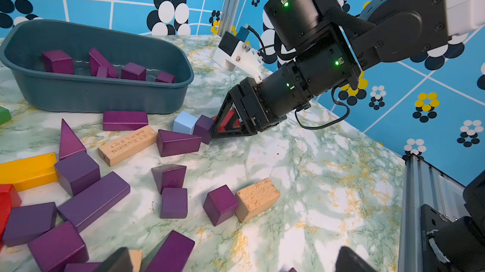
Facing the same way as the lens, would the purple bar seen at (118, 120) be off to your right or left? left
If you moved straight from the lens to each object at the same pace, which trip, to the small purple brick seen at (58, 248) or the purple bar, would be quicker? the small purple brick
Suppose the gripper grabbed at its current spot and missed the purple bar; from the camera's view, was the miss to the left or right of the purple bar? right
